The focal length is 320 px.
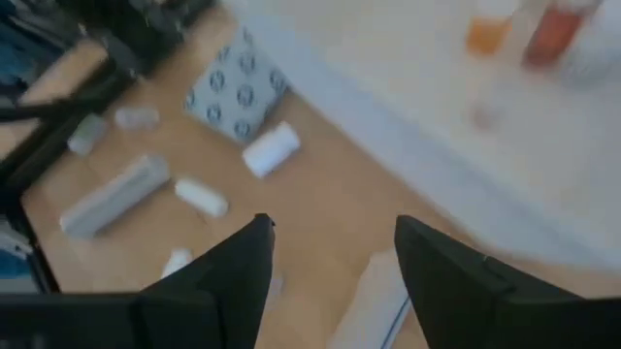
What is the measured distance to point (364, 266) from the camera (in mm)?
354

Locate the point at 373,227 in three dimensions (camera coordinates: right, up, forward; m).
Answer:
(0.074, -0.060, 0.362)

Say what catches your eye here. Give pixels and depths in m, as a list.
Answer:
- beige roll (374, 297): 0.317 m

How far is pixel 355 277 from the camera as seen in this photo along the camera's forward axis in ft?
1.160

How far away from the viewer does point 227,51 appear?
43.7 centimetres

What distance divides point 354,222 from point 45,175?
0.541m

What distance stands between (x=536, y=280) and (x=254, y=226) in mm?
67

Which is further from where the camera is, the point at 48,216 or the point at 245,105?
the point at 48,216

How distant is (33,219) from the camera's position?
520 mm

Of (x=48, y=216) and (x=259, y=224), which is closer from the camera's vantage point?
(x=259, y=224)

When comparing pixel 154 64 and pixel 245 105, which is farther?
pixel 154 64

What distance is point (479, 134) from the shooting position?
353 mm

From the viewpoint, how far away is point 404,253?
9.7 cm

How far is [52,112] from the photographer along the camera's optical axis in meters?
0.473

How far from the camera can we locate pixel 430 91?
38.3cm

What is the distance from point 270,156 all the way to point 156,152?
0.677 feet

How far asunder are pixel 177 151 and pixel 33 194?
0.291 m

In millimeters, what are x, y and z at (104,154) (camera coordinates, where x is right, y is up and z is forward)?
(-334, 33, 515)
